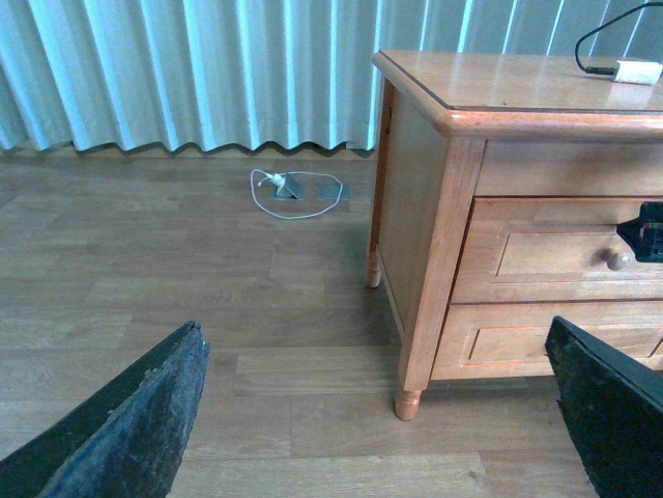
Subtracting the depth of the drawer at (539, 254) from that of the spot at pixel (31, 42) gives eighty-nine centimetres.
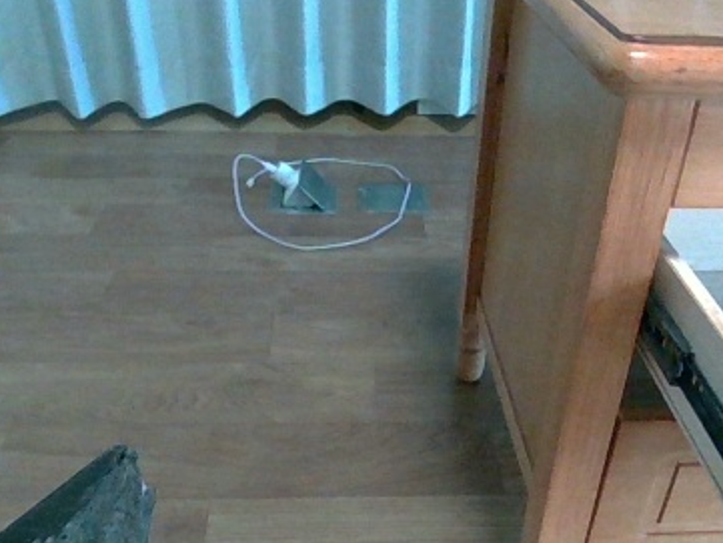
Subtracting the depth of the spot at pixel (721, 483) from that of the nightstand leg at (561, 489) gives sixteen centimetres.
